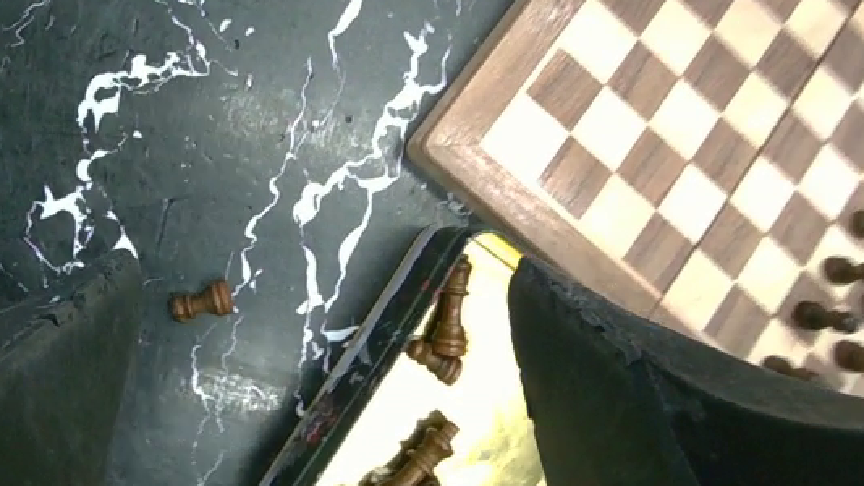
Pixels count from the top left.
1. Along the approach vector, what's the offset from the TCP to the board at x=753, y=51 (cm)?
About 19.9 cm, forward only.
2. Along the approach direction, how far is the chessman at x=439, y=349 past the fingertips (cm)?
Estimated 6.8 cm.
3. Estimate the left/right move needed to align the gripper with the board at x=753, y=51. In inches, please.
I'd say 8.6 in to the right.
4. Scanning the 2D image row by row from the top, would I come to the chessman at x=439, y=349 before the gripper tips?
No.
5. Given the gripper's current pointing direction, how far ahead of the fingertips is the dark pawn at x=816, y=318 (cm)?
About 9.0 cm along the axis.
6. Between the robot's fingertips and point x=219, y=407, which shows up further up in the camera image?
The robot's fingertips are further up in the camera image.
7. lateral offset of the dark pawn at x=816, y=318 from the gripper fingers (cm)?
From here, 24.6 cm to the right.
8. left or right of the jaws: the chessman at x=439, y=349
Hmm, right.
